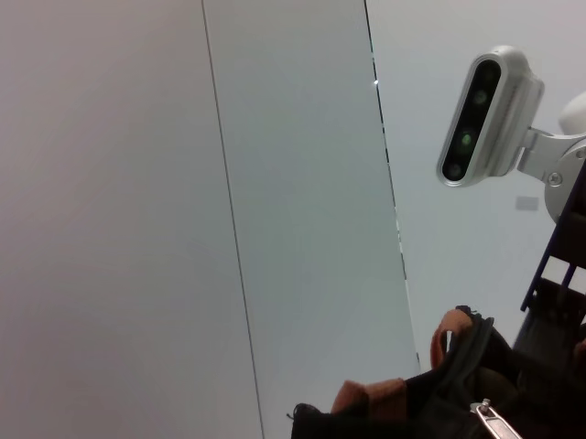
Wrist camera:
If I'm looking through this camera, how far away is the spot at pixel <113, 55>? (Unit: inches) Just the number.

18.7

If I'm looking through this camera, how far away is the spot at pixel <292, 323>? (Unit: inches) Just the number.

24.7

If I'm looking through this camera, how far away is the spot at pixel <411, 288>? (Unit: inches) Just the number.

34.0

